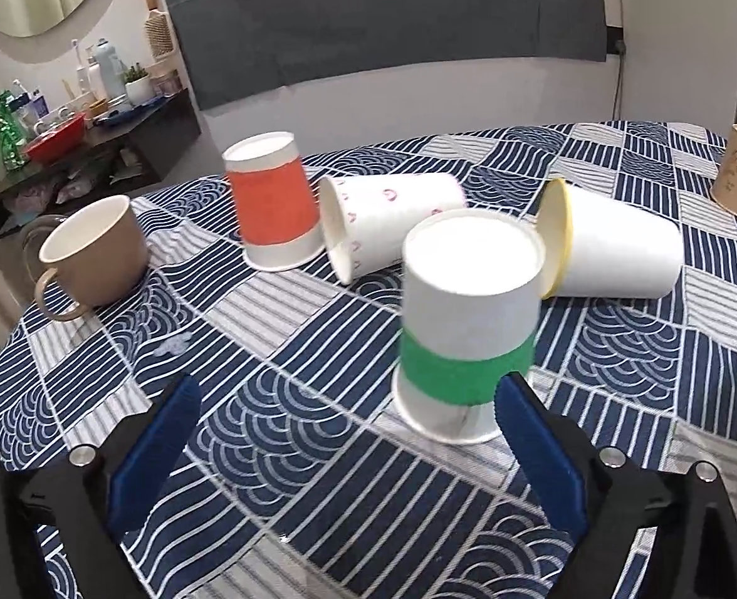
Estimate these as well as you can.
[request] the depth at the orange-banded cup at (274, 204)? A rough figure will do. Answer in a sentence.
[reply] From where the picture was taken, the orange-banded cup at (274, 204) is about 262 millimeters away.
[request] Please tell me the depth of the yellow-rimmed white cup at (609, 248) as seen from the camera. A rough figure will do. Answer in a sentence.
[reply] The distance from the camera to the yellow-rimmed white cup at (609, 248) comes out to 187 millimeters.
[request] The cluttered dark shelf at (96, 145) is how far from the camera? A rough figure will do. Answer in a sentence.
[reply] From the viewpoint of this photo, the cluttered dark shelf at (96, 145) is 606 millimeters away.
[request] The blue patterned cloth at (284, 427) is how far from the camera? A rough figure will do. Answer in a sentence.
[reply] From the viewpoint of this photo, the blue patterned cloth at (284, 427) is 193 millimeters away.
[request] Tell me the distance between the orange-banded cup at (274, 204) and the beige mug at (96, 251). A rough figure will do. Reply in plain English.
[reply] Straight-line distance, the orange-banded cup at (274, 204) to the beige mug at (96, 251): 150 millimeters.
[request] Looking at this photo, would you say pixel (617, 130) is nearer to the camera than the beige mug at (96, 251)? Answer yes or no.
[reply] No
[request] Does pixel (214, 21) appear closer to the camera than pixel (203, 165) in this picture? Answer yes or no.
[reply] Yes
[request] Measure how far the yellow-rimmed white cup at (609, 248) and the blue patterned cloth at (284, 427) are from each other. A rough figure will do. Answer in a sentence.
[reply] The straight-line distance between the yellow-rimmed white cup at (609, 248) and the blue patterned cloth at (284, 427) is 204 millimeters.
